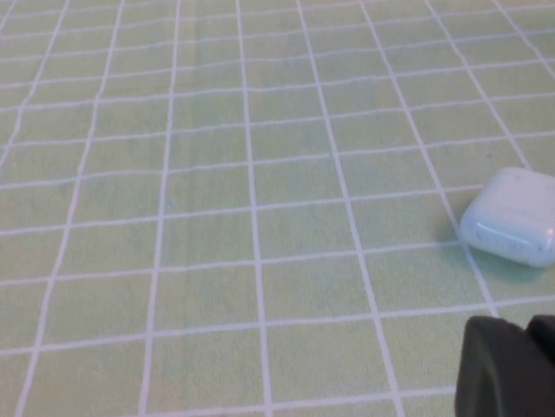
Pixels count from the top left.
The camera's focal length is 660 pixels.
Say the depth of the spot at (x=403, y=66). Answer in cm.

43.8 centimetres.

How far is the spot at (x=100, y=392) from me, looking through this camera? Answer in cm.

26.4 centimetres.

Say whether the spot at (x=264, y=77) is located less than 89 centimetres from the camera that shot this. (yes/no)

Yes.

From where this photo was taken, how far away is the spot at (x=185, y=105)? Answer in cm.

42.7 centimetres.

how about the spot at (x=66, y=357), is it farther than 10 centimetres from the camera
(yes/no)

Yes.

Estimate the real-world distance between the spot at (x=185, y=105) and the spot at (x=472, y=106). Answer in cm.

17.6 centimetres.

